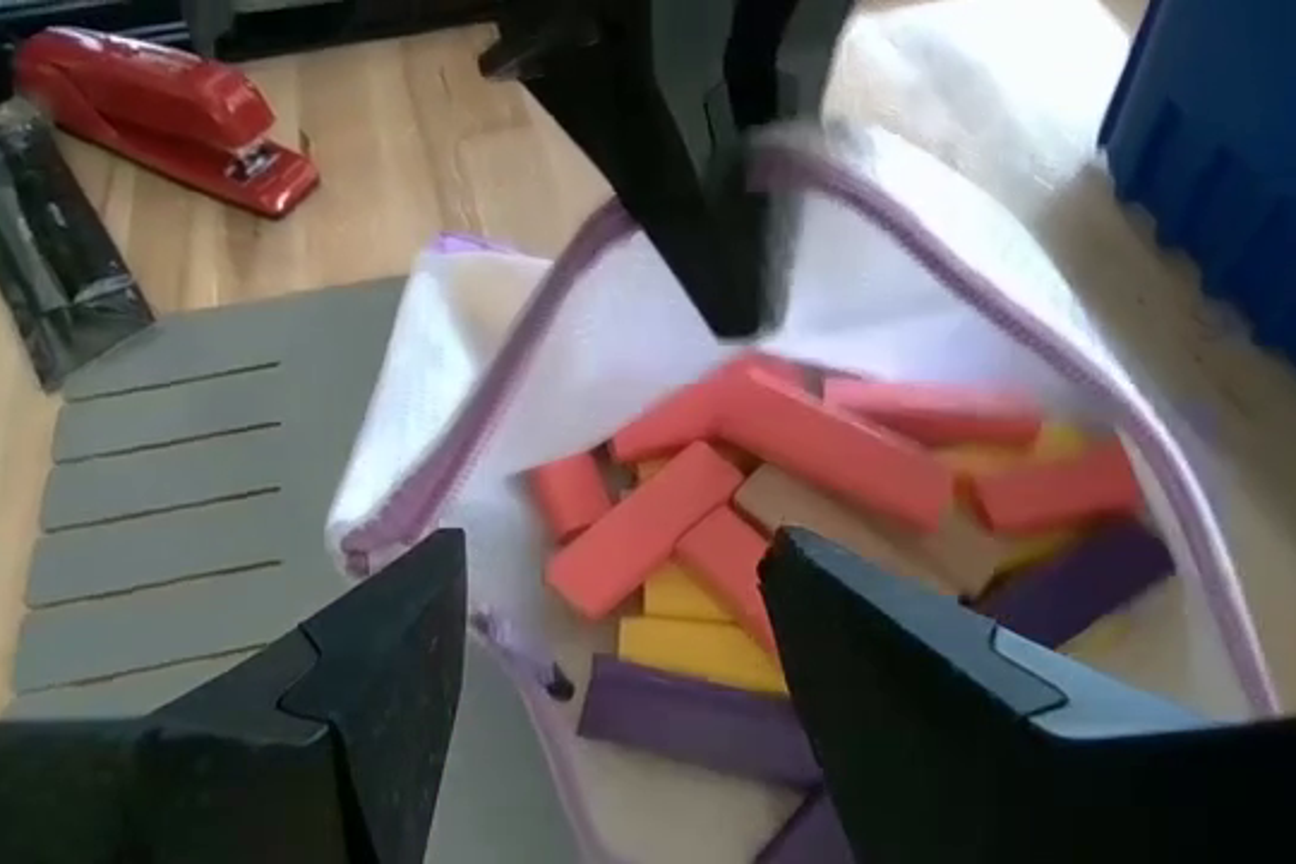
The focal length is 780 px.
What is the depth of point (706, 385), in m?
0.288
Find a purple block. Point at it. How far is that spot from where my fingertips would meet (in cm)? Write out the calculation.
Where the fingertips would meet: pixel (631, 567), depth ~ 10.9 cm
Purple block: pixel (706, 723), depth ~ 24.0 cm
Ahead = object depth - fingertip depth = 24.0 - 10.9 = 13.1 cm
Right of the fingertips ~ 3.6 cm
Down from the fingertips ~ 7.1 cm
Total distance = sqrt(ahead**2 + right**2 + down**2) = sqrt(13.1**2 + 3.6**2 + 7.1**2) = 15.3 cm
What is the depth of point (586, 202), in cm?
39.3
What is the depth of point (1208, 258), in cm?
34.2
